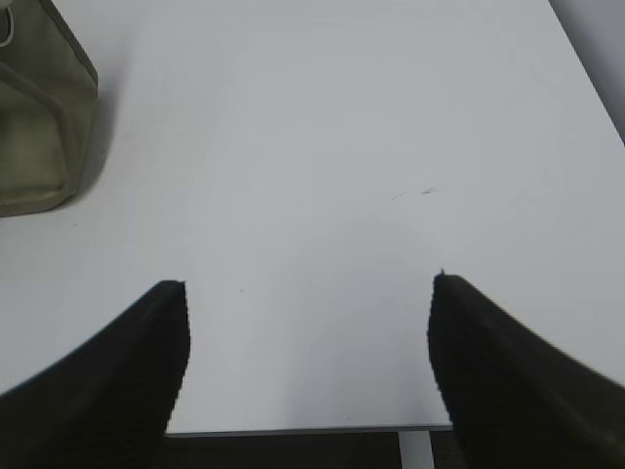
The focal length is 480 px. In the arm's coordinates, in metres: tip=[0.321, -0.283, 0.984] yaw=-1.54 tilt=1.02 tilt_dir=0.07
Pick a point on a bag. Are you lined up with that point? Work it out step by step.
Bag: at (39, 127)
Where the gripper would land if it went straight down: (328, 452)
Gap right in the image ~ -0.217 m
Gap up in the image ~ 0.230 m
Image right, in the arm's axes = (cos(yaw), sin(yaw)) = (cos(-1.54), sin(-1.54)) = (0.031, -1.000)
Image up, in the arm's axes = (-sin(yaw), cos(yaw)) = (1.000, 0.031)
Move = gap right * image right + gap up * image up = -0.217 * (0.031, -1.000) + 0.230 * (1.000, 0.031) = (0.223, 0.224) m
Target = tip + move = (0.321, -0.283) + (0.223, 0.224) = (0.544, -0.059) m
Length of the move = sqrt(0.223**2 + 0.224**2) = 0.316 m
Lined up (within 0.02 m)? 0.316 >= 0.02, so no
